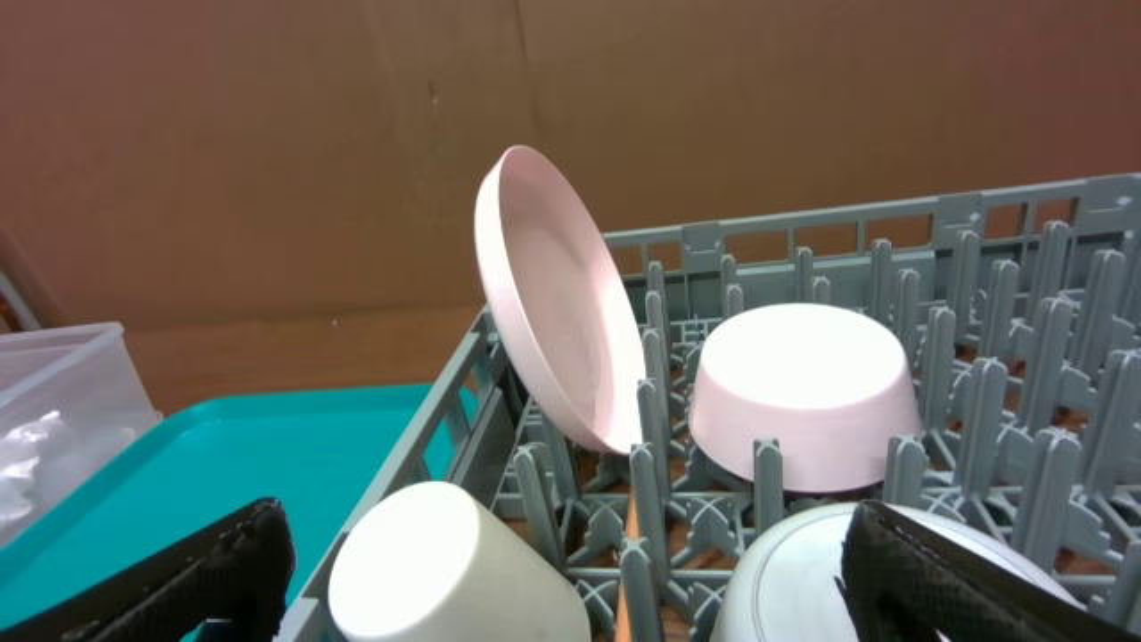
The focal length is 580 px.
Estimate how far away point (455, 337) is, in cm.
59.3
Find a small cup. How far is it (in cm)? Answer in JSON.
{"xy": [448, 571], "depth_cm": 17.6}
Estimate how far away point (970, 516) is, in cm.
27.7
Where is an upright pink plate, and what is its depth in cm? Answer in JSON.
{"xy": [555, 295], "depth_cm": 35.4}
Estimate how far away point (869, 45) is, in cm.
49.0
